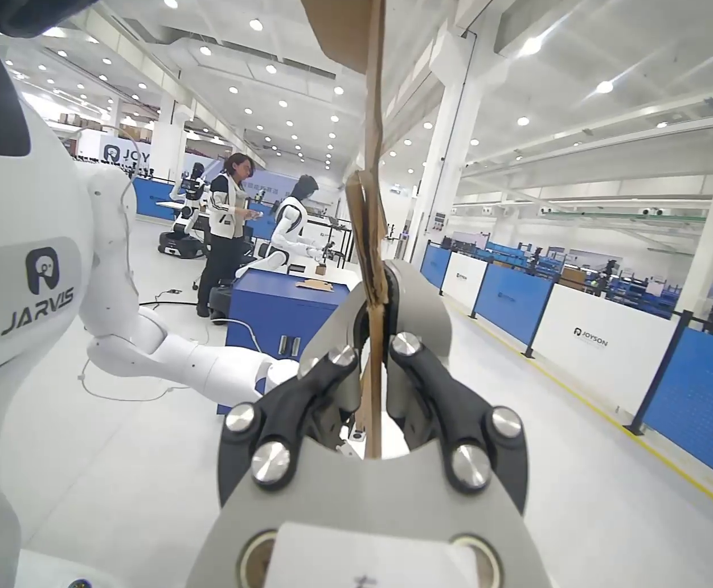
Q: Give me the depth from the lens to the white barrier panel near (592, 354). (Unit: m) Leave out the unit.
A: 3.00
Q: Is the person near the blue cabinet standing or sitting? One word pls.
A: Standing
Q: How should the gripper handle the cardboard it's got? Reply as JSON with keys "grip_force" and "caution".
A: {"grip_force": "light to moderate", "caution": "cardboard can crush or bend, so keep the squeeze gentle and move it slowly"}
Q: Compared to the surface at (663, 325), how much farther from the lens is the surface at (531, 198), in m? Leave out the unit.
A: 3.77
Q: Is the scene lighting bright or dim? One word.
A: Bright
